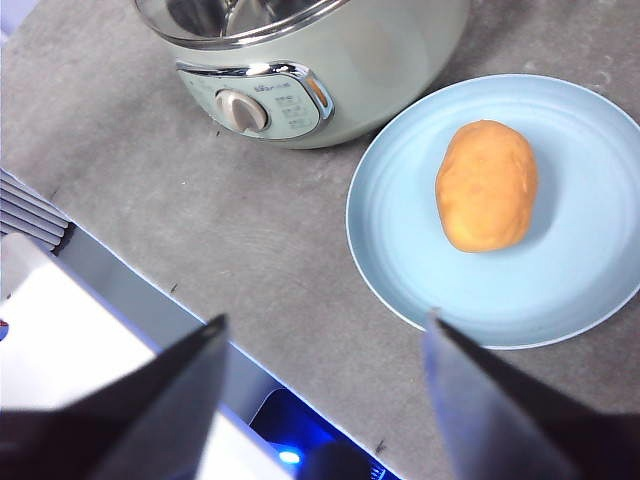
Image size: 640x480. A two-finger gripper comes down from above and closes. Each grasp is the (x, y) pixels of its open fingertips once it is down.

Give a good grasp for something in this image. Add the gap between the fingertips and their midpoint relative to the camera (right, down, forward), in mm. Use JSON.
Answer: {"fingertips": [[424, 187], [554, 202]], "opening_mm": 82, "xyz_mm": [104, -29, 298]}

